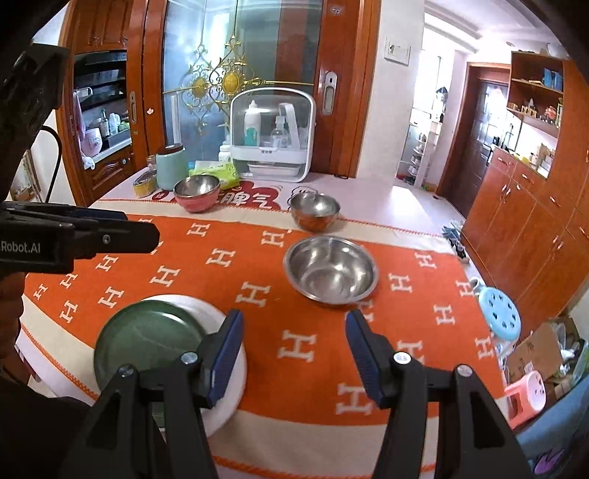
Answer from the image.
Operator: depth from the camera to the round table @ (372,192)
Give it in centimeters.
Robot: Its depth is about 72.1 cm.
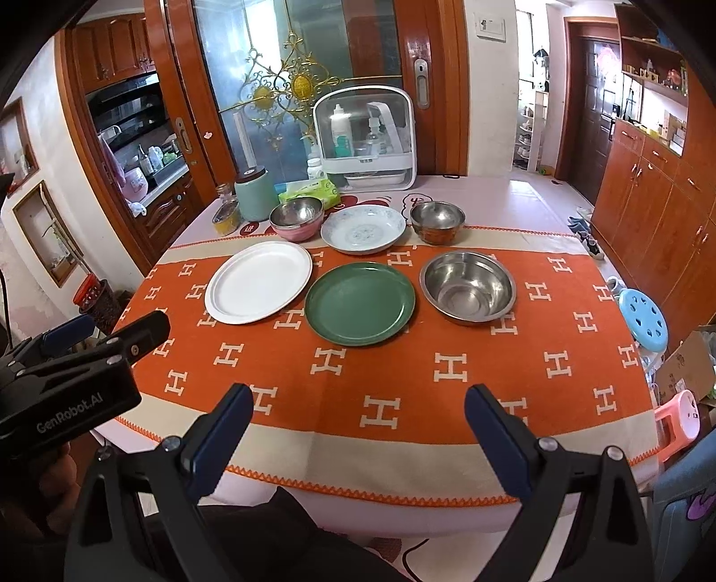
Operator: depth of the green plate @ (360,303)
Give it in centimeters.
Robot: Its depth is about 44.2 cm.
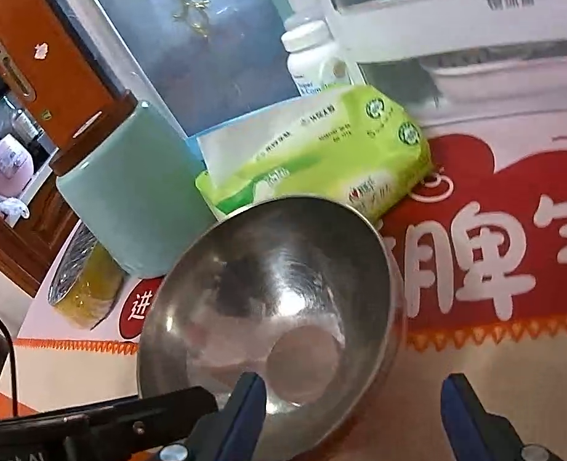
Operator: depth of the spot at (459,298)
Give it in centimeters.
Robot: Its depth is about 17.4 cm.
